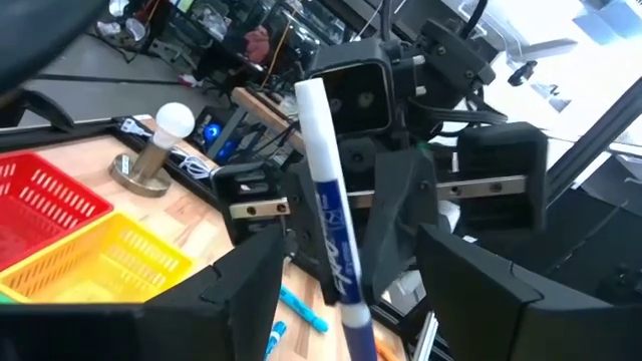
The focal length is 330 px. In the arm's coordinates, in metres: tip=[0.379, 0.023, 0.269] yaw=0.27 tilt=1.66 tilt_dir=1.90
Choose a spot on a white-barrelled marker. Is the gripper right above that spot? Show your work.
White-barrelled marker: pixel (315, 115)
Going straight down, the gripper lands at: (348, 246)
Error right in the picture: about -0.034 m
Error up in the picture: about -0.002 m
Picture right, in the arm's axes = (cos(yaw), sin(yaw)) = (cos(0.27), sin(0.27)) = (0.964, 0.267)
Picture up, in the arm's axes = (-sin(yaw), cos(yaw)) = (-0.267, 0.964)
Move = error right * picture right + error up * picture up = -0.034 * (0.964, 0.267) + (-0.002) * (-0.267, 0.964) = (-0.032, -0.011) m
Goal = tip + move = (0.379, 0.023) + (-0.032, -0.011) = (0.347, 0.012) m
Length of the move = sqrt((-0.032)^2 + (-0.011)^2) = 0.034 m
Lined up (within 0.02 m)? 0.034 >= 0.02, so no
